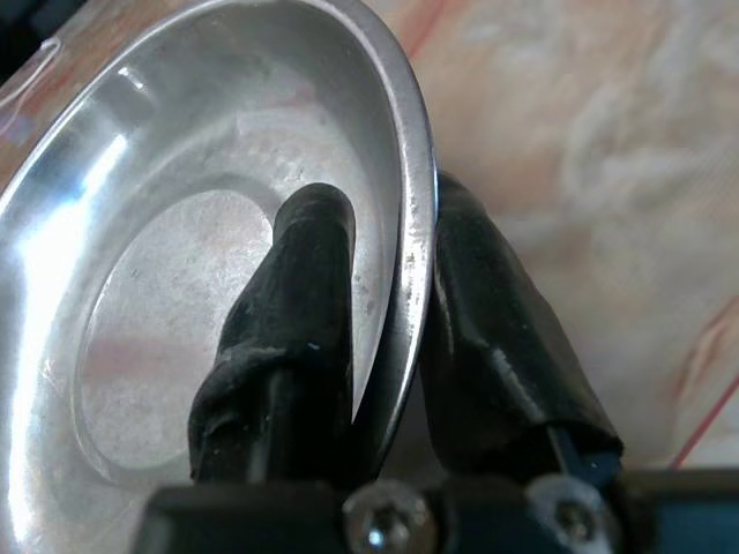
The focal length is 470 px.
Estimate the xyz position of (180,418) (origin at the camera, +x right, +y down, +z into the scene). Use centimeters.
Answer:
(-5.3, 4.2, 13.0)

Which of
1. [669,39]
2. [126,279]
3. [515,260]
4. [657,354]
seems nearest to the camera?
[515,260]

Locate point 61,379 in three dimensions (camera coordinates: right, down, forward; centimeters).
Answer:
(-11.0, 3.9, 16.5)

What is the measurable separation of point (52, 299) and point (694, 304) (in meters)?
0.21

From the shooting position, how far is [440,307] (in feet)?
0.21

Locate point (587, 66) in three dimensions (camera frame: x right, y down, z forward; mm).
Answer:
(68, -63, 144)

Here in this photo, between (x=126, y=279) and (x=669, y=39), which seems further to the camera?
(x=126, y=279)

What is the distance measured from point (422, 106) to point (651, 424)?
7.7cm

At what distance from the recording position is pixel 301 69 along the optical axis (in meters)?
0.14

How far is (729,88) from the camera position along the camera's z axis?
0.12 m

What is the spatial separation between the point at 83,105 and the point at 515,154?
0.16 metres

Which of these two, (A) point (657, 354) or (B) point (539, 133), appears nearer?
(A) point (657, 354)

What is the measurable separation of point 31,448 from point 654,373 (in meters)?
0.18

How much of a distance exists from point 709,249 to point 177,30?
171 mm

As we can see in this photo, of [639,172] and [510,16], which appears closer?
[639,172]

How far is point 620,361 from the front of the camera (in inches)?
3.92

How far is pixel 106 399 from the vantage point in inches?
5.86

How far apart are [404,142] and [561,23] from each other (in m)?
0.11

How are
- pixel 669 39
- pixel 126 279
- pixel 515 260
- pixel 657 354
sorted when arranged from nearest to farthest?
pixel 515 260
pixel 657 354
pixel 669 39
pixel 126 279

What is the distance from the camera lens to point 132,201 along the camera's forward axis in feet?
0.61

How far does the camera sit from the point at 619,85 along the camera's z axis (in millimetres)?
134

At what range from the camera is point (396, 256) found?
2.82 inches

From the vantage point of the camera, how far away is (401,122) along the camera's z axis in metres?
0.08
